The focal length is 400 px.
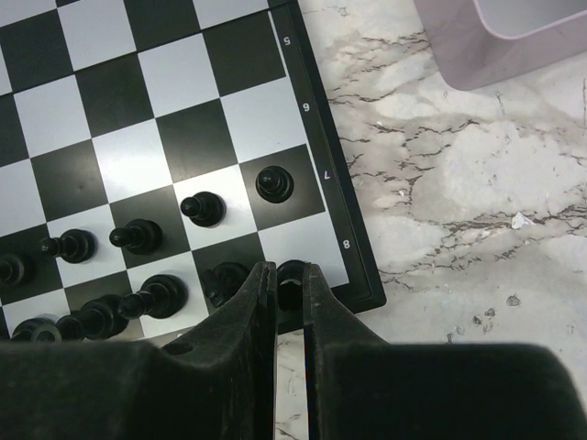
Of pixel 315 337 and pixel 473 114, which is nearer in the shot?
pixel 315 337

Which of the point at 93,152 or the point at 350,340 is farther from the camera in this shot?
the point at 93,152

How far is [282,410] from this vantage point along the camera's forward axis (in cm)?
19.1

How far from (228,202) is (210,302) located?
0.045 meters

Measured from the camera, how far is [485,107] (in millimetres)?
186

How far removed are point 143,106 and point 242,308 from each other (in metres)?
0.126

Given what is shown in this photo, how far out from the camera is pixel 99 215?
18.5 centimetres

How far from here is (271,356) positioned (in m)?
0.099

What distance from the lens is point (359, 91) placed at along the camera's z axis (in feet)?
0.629

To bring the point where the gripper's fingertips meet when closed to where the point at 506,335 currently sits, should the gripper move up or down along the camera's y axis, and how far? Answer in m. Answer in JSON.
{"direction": "down", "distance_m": 0.034}

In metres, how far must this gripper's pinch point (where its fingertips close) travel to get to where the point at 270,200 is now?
0.039

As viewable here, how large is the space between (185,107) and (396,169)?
0.102 meters

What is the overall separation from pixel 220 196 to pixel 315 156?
0.151ft

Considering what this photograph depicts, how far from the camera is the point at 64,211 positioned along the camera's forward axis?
7.35 inches

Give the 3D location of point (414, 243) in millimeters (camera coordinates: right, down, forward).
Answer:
(57, 11, 187)

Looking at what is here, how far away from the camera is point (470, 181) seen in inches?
7.30

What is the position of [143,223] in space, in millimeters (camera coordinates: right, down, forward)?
(-66, 1, 178)

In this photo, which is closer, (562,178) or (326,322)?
(326,322)

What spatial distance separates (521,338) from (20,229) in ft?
0.786

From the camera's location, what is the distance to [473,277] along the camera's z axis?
18.4 cm

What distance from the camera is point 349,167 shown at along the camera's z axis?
0.627ft

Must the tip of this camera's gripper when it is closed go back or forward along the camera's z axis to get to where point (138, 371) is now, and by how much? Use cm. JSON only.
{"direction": "back", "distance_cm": 11.5}

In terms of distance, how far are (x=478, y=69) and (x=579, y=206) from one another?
0.081 m

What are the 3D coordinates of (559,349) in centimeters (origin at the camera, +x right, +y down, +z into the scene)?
(12.3, 6.0, 17.9)

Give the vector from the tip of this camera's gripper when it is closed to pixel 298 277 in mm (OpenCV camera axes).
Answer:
(3, 5, 21)
